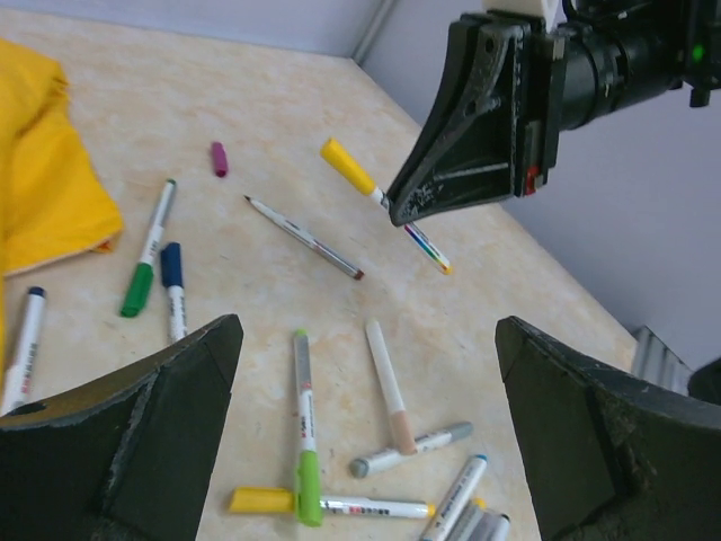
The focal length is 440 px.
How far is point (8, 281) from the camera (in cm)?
26.2
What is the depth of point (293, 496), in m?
0.257
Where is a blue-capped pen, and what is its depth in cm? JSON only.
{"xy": [171, 267], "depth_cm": 31.7}
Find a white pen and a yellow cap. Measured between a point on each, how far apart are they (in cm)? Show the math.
White pen: at (18, 372), depth ≈ 22.7 cm
Yellow cap: at (334, 152), depth ≈ 23.9 cm
Offset across the image ≈ 20.1 cm
Depth offset = 23.9 − 22.7 = 1.2 cm
Distance = √(offset across the image² + depth offset²) = √(20.1² + 1.2²) = 20.1 cm
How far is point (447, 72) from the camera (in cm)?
26.7
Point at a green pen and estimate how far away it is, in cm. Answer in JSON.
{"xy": [136, 298], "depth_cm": 28.8}
